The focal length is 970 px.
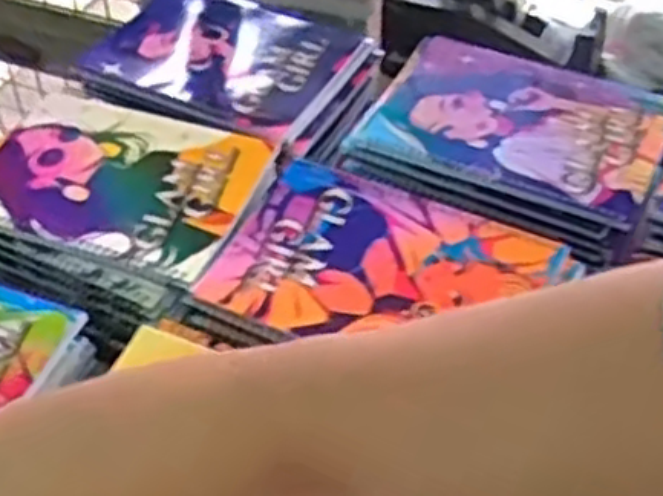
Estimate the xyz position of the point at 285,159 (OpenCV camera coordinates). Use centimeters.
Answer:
(-3.6, -6.8, 74.4)

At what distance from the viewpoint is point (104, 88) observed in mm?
786

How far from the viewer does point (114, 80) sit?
78.8cm

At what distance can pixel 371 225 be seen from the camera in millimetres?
661

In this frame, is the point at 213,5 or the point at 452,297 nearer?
the point at 452,297

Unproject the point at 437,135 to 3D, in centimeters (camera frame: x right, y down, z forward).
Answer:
(8.0, -8.6, 73.8)

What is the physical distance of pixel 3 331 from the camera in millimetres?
588

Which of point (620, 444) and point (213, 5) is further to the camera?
point (213, 5)

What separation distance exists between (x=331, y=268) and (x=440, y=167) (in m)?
0.139

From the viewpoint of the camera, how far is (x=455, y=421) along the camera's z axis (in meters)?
0.282

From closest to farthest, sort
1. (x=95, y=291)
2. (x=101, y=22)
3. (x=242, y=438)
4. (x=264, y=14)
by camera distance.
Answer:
(x=242, y=438), (x=95, y=291), (x=264, y=14), (x=101, y=22)

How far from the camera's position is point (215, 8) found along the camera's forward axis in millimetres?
882

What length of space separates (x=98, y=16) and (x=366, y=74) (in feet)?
2.331

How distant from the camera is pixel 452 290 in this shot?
61.9cm

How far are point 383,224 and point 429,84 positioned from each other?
0.191 meters

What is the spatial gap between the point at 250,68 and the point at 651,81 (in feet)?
1.319

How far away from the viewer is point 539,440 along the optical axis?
273mm

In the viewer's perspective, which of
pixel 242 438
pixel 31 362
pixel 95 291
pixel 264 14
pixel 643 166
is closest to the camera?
pixel 242 438

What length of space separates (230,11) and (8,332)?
0.404 metres

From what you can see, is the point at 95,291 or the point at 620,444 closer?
the point at 620,444

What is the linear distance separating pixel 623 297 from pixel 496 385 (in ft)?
0.143

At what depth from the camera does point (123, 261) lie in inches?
25.02

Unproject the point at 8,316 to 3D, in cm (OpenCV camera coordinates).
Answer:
(-20.2, 4.3, 59.5)
